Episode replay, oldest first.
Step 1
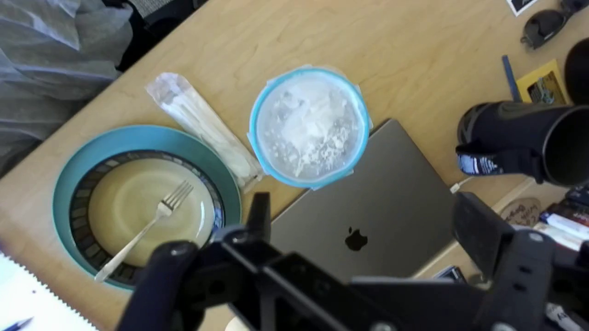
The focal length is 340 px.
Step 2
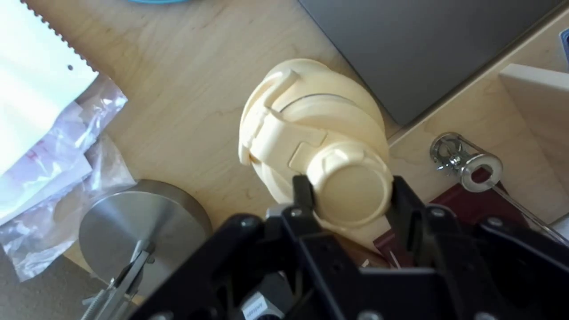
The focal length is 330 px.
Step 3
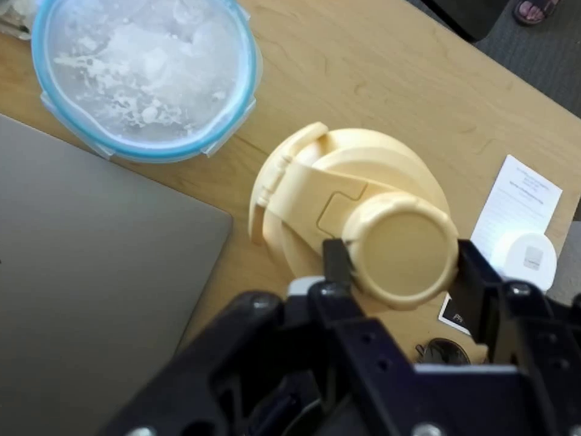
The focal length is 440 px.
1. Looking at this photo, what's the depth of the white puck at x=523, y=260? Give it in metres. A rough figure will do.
0.51 metres
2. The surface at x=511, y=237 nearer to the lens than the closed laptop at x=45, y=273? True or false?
False
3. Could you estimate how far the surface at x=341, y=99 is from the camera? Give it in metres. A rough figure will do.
0.48 metres
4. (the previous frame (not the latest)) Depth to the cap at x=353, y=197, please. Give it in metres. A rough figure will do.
0.16 metres
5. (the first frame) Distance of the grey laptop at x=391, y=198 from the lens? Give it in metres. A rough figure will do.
0.57 metres
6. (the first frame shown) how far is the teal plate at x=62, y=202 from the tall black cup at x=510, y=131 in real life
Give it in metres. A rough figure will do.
0.62 metres
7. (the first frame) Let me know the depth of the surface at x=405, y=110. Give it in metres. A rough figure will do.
0.55 metres
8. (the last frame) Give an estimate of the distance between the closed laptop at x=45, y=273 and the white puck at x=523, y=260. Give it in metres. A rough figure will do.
0.50 metres
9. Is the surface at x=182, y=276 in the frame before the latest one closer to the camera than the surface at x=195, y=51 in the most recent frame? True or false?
True
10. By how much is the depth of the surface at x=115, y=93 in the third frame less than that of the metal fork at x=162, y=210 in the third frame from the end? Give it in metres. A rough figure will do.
0.16 metres
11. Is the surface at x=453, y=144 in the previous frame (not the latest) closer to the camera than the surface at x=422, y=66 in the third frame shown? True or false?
True
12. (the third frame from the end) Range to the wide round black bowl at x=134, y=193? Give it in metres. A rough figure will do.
0.50 metres
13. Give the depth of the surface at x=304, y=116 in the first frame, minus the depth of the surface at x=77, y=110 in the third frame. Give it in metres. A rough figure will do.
0.12 metres
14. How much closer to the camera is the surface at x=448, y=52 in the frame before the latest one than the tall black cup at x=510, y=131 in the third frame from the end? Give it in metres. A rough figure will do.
0.07 metres
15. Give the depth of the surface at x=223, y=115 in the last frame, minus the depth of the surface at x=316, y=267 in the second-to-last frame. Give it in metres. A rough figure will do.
0.27 metres
